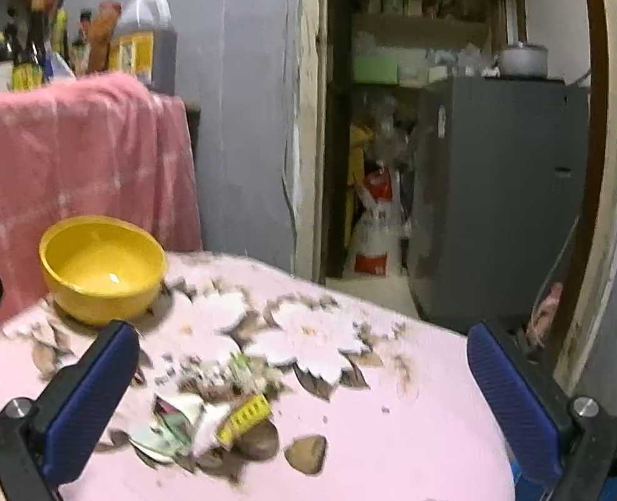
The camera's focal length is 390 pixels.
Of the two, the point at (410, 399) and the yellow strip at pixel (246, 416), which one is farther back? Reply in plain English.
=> From the camera's viewpoint, the farther of the point at (410, 399) and the yellow strip at pixel (246, 416) is the point at (410, 399).
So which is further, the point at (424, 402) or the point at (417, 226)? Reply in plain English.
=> As for the point at (424, 402) and the point at (417, 226), the farther away is the point at (417, 226).
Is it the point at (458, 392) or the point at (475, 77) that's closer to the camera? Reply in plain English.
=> In the comparison between the point at (458, 392) and the point at (475, 77), the closer to the camera is the point at (458, 392).
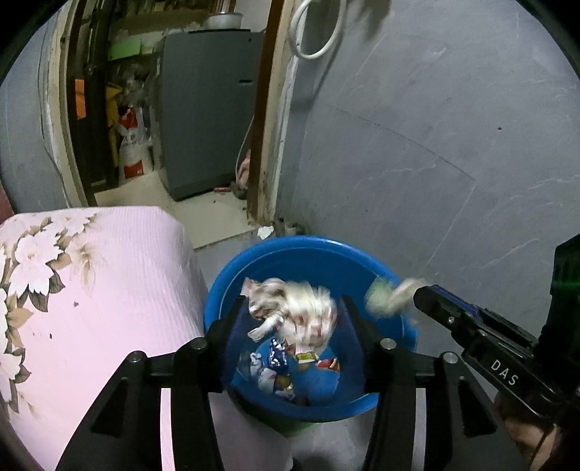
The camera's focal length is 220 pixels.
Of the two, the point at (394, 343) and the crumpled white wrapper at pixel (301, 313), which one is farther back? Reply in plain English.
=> From the camera's viewpoint, the farther of the point at (394, 343) and the crumpled white wrapper at pixel (301, 313) is the crumpled white wrapper at pixel (301, 313).
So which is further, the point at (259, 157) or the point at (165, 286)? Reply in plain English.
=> As for the point at (259, 157) and the point at (165, 286), the farther away is the point at (259, 157).
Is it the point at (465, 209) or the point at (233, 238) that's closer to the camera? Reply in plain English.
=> In the comparison between the point at (465, 209) and the point at (233, 238), the closer to the camera is the point at (465, 209).
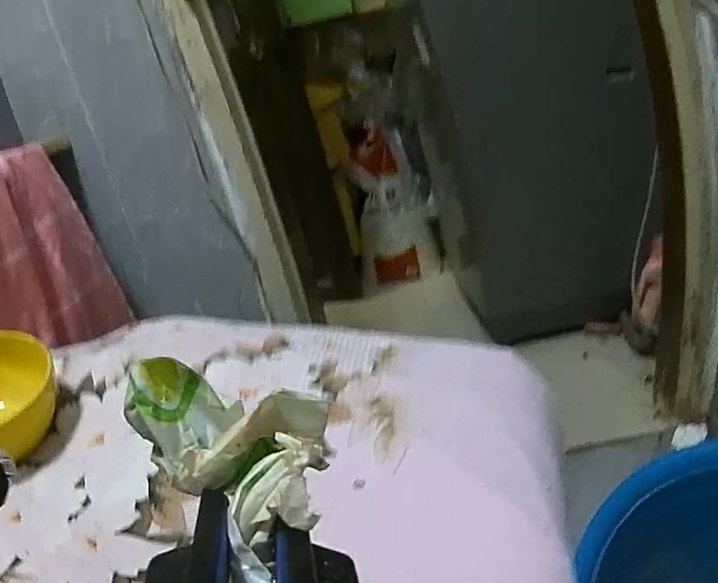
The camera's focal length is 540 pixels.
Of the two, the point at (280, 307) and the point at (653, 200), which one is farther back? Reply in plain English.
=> From the camera's viewpoint, the farther of the point at (280, 307) and the point at (653, 200) is the point at (653, 200).
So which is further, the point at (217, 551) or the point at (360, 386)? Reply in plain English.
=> As for the point at (217, 551) and the point at (360, 386), the farther away is the point at (360, 386).
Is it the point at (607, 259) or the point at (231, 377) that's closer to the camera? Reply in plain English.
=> In the comparison between the point at (607, 259) and the point at (231, 377), the closer to the camera is the point at (231, 377).
